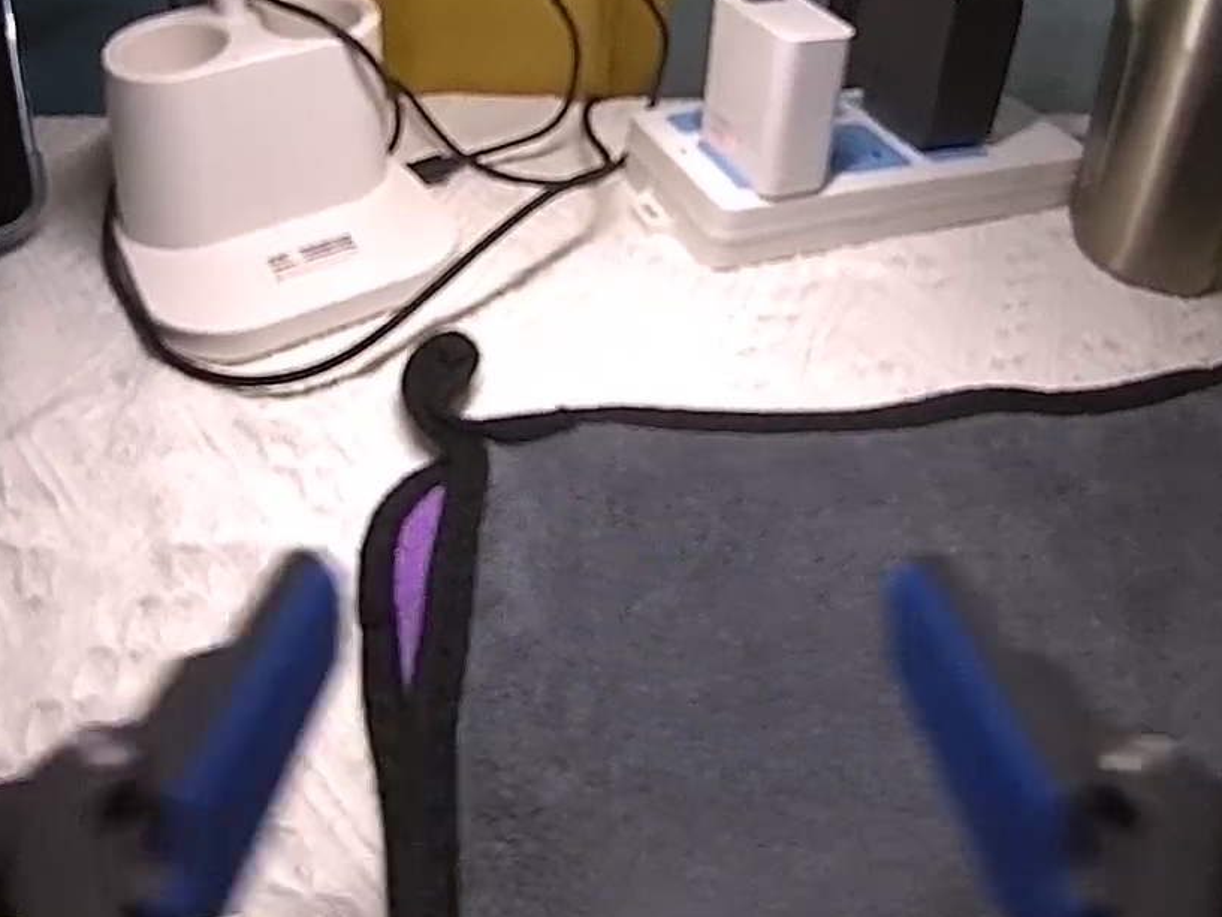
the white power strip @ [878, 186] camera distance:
30.9 cm
